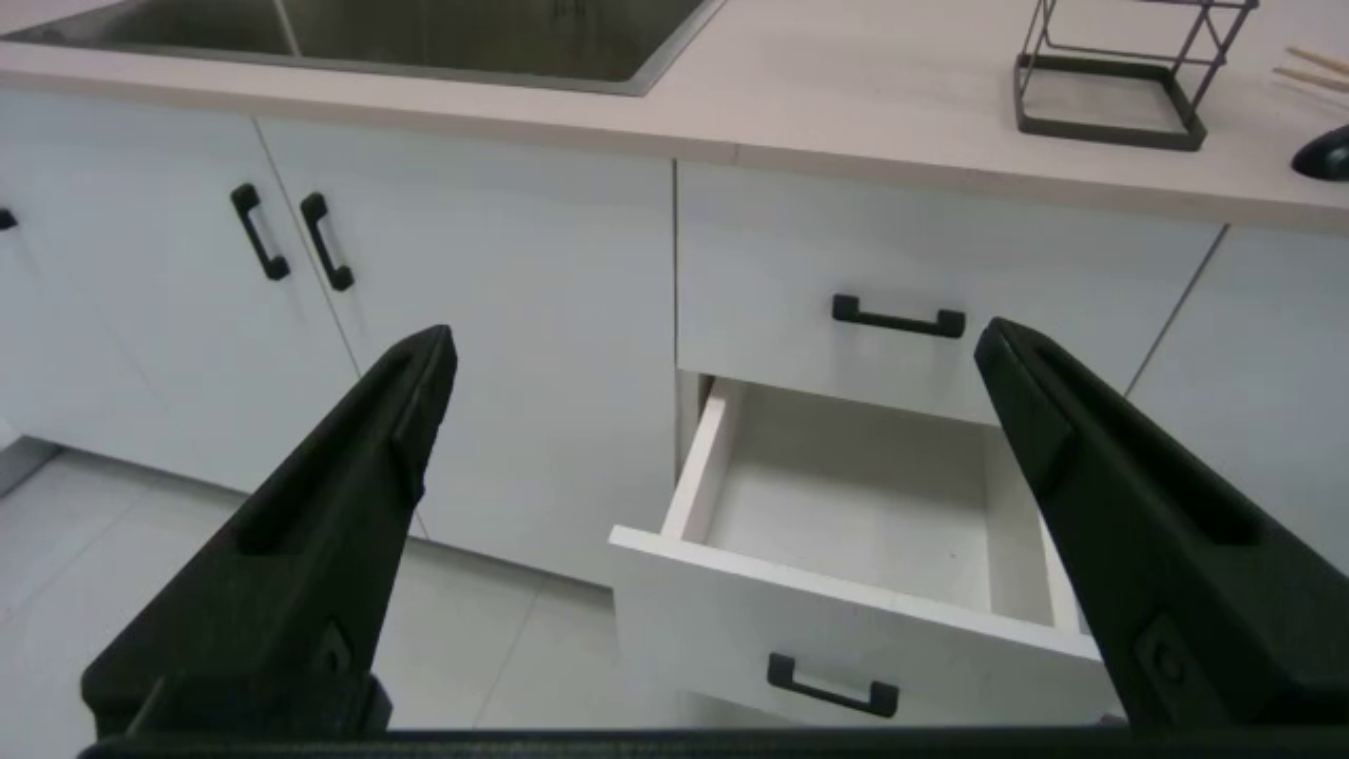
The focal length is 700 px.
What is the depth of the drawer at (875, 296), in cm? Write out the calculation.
Real size ~ 36.3 cm
Edges: (680, 274), (1159, 330)
Apparent size = sqrt((1159 - 680)**2 + (330 - 274)**2) = 482 px
Distance = focal length * real size / apparent size = 700 * 36.3 / 482 = 52.7 cm
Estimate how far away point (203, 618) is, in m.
0.072
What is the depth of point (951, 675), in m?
0.511
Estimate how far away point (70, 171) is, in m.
0.706
